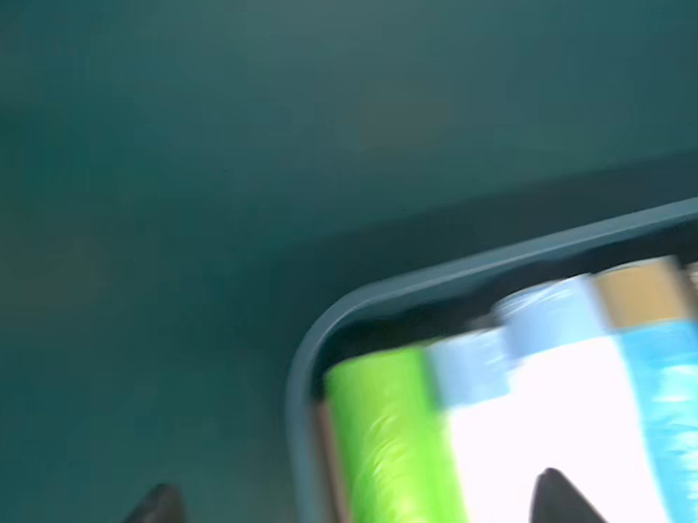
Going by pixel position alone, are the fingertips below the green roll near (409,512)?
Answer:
No.
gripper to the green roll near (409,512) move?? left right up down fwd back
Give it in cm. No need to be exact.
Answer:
Right 2 cm, then down 9 cm, then forward 6 cm.
